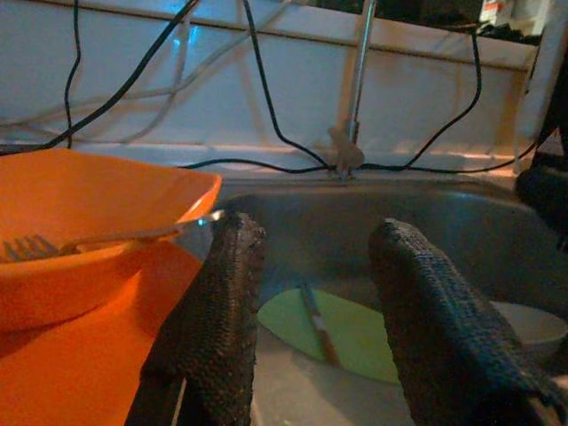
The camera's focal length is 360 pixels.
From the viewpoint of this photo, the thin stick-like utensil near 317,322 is 46.4 centimeters away.
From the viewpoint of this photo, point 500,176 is 64.8 centimeters away.
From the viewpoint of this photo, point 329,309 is 49.6 centimeters away.
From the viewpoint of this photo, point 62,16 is 39.3 centimeters away.
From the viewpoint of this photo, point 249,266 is 8.1 centimeters away.
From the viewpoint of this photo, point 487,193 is 55.2 centimeters away.
